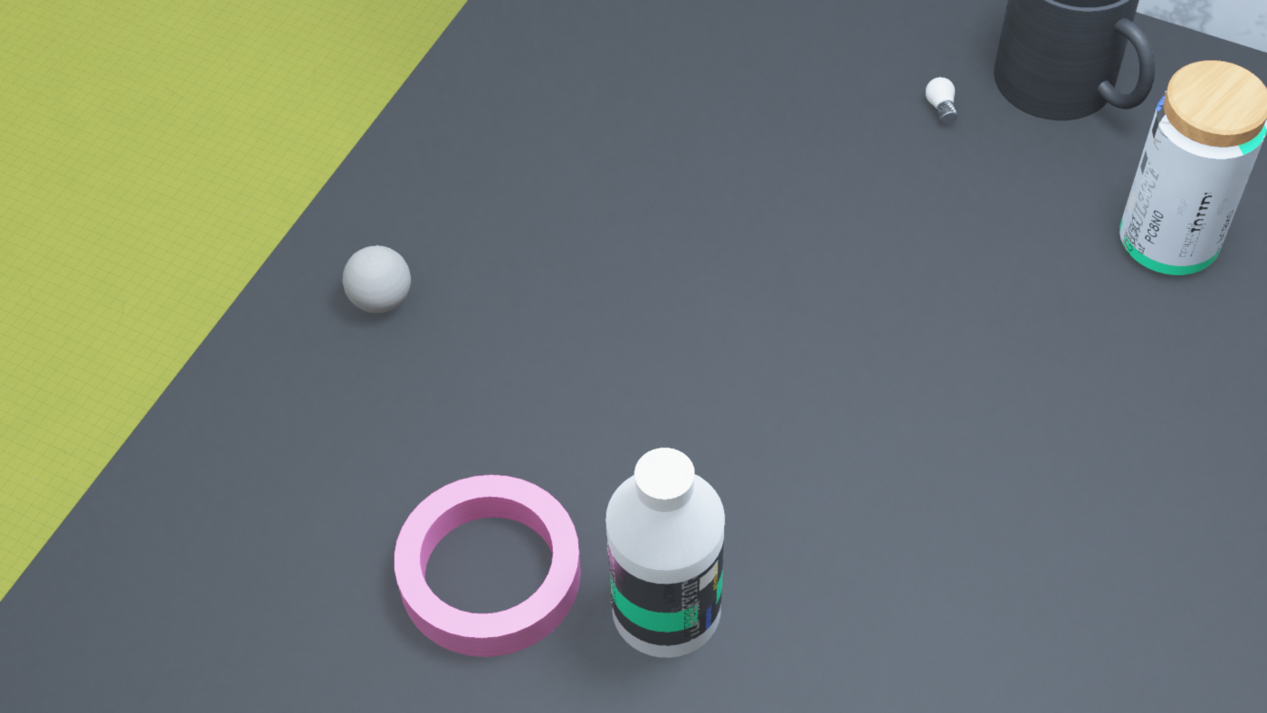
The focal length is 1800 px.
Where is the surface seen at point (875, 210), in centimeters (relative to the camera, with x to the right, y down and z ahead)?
(16.1, -9.7, 119.5)

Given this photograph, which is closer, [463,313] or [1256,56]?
[463,313]

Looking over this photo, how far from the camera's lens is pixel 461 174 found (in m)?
1.221

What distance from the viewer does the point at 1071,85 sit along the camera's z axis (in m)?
1.209

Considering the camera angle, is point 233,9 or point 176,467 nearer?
point 176,467

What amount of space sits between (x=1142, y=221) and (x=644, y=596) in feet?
1.371

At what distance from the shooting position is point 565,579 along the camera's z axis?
3.326ft

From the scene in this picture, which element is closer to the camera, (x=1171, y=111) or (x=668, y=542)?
(x=668, y=542)

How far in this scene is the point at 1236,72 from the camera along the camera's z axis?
1072mm

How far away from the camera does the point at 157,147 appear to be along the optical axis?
2162 millimetres

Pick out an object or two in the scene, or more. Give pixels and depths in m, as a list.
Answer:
- jar (1195, 166): 1.070 m

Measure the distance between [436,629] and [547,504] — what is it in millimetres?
98

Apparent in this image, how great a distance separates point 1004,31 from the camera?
1224 millimetres

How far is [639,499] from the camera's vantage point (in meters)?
0.915

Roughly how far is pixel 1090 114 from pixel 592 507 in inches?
18.00

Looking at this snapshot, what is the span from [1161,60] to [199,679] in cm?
77.2

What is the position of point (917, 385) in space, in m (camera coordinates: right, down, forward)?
(0.175, 0.018, 1.113)

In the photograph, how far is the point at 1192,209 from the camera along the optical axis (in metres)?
1.099
